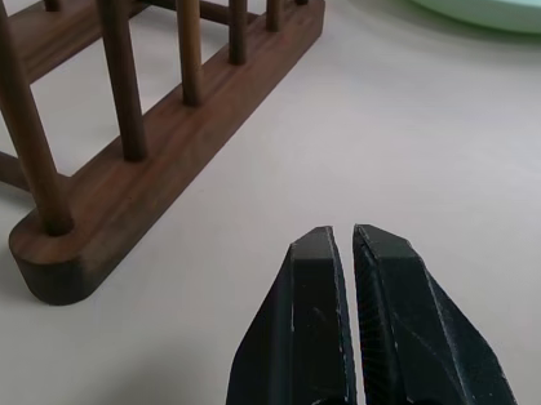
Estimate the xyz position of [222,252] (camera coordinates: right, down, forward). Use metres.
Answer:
(-0.016, 0.016, 0.170)

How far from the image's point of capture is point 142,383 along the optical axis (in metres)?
0.135

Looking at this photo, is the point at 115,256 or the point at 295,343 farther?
the point at 115,256

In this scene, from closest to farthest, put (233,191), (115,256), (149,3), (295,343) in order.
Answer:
(295,343) < (115,256) < (233,191) < (149,3)

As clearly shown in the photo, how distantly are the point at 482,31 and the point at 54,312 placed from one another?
0.279 meters

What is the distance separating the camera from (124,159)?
172 mm

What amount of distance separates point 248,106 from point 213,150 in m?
0.030

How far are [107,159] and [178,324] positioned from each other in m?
0.061

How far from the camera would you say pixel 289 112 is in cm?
22.8

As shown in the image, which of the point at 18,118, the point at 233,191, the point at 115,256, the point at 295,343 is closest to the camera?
the point at 295,343

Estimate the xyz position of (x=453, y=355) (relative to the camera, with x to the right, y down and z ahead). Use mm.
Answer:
(24, 20, 65)

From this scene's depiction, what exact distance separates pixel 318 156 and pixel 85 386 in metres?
0.120

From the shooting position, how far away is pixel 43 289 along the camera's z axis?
14.7 centimetres

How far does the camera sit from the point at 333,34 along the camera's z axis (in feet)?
0.932

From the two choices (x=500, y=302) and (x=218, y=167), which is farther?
(x=218, y=167)

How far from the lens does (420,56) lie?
0.274 meters

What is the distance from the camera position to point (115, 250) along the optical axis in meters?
0.158

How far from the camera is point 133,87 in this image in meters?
0.155

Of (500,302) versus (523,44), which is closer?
(500,302)

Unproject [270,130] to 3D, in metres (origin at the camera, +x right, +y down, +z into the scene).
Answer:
(0.000, -0.031, 0.218)

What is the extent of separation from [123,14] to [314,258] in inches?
3.80

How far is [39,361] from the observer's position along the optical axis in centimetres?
13.9

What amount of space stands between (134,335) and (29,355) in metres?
0.028
